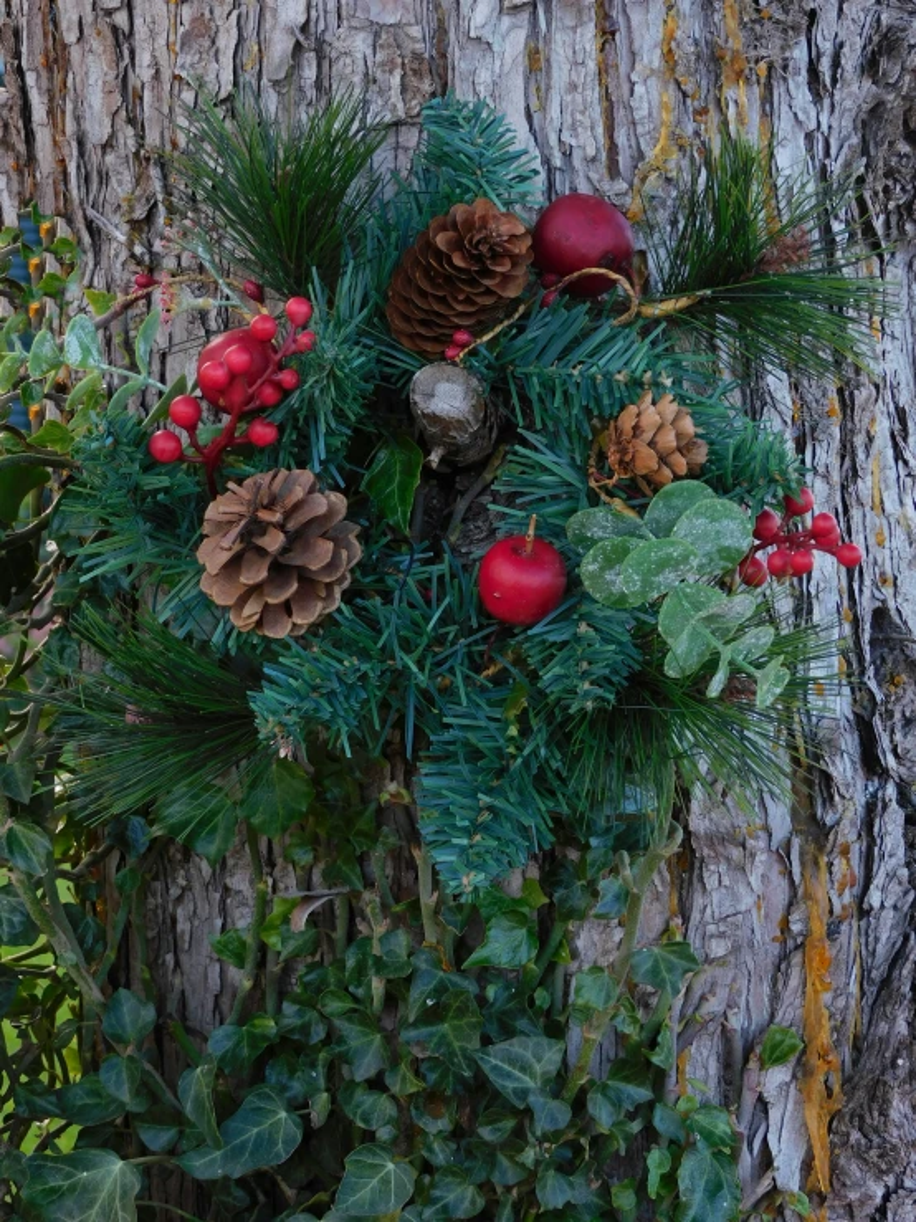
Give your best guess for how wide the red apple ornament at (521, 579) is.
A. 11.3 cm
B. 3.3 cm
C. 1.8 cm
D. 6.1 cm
B.
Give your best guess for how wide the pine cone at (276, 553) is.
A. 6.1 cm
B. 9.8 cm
A.
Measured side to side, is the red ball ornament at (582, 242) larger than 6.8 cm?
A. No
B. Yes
A.
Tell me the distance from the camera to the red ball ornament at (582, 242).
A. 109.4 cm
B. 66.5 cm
B.
